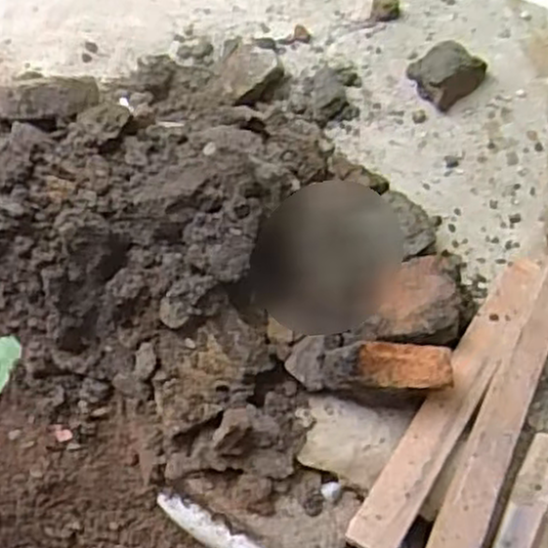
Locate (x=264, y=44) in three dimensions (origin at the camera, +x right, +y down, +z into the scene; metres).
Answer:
(-0.015, -0.365, 1.232)

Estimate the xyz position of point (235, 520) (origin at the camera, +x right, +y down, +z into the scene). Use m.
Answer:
(-0.044, 0.289, 0.919)

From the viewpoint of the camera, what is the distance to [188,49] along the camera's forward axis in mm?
1254

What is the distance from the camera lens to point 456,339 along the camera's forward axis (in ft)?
3.245

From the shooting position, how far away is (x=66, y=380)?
98.1 centimetres

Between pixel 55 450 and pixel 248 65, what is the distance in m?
0.612

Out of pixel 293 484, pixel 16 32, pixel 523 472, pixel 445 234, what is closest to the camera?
pixel 523 472

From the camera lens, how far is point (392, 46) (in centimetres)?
126.4

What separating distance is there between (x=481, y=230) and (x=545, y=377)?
226 millimetres

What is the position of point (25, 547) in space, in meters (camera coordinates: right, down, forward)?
(-0.333, 0.367, 1.062)

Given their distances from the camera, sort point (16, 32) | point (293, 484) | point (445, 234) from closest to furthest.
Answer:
point (293, 484) → point (445, 234) → point (16, 32)

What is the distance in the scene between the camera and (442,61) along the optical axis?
3.731 ft

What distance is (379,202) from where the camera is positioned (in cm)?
104.9

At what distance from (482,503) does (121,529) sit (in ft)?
1.555

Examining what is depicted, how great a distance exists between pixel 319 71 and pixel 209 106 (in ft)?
0.647

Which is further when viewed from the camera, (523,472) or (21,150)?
(21,150)

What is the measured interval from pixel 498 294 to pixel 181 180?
42.2 centimetres

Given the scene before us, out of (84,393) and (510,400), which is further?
(84,393)

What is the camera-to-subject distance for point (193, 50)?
125.0cm

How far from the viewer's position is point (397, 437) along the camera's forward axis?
0.910 m

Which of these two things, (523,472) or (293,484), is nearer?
(523,472)

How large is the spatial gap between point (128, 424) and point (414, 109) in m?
0.624

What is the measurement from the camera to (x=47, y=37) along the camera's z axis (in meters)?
1.284
